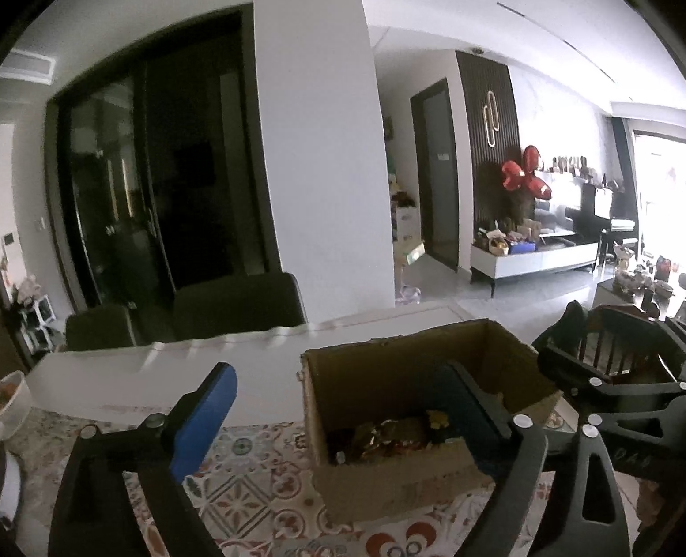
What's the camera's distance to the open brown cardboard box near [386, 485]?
0.17 m
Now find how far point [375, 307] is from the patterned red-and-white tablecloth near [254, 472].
1.31 m
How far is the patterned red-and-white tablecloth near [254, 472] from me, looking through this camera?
0.27 m
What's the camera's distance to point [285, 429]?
0.35 m
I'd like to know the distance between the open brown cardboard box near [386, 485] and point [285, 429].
0.22 m
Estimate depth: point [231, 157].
1.28 m
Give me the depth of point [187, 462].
0.06 m
